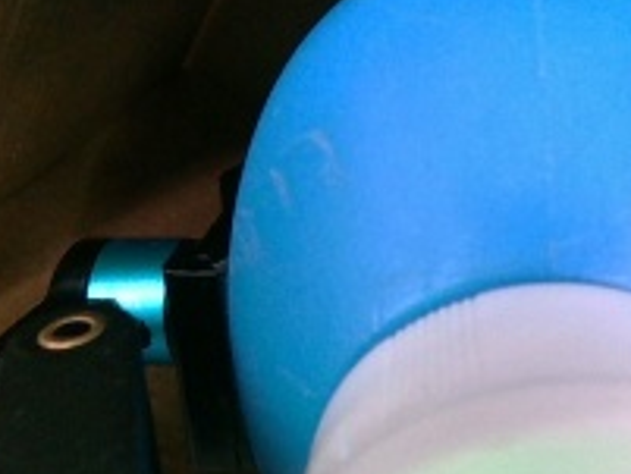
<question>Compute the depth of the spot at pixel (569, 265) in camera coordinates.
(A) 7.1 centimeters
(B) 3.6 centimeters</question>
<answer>(A)</answer>
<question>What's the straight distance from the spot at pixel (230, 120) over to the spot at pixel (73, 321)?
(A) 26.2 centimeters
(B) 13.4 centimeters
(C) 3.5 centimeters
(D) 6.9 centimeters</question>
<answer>(B)</answer>
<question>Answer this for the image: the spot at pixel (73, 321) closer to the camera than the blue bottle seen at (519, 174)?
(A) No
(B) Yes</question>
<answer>(A)</answer>
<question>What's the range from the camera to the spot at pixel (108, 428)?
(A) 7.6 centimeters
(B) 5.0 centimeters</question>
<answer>(A)</answer>
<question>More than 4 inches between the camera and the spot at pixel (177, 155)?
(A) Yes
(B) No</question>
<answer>(A)</answer>
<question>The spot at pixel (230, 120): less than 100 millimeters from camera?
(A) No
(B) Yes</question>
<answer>(A)</answer>
